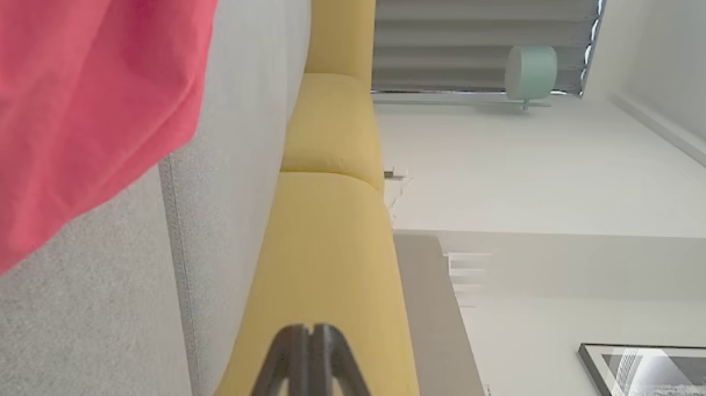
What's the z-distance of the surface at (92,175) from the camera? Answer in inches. Maybe 6.3 in.
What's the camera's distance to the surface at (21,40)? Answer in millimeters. Around 107 mm.
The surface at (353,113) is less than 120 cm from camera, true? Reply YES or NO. NO.
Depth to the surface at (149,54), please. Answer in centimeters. 16.2 cm from the camera.
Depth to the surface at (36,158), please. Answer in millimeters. About 138 mm from the camera.
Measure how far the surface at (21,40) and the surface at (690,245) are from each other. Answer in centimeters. Straight line: 245.3 cm.
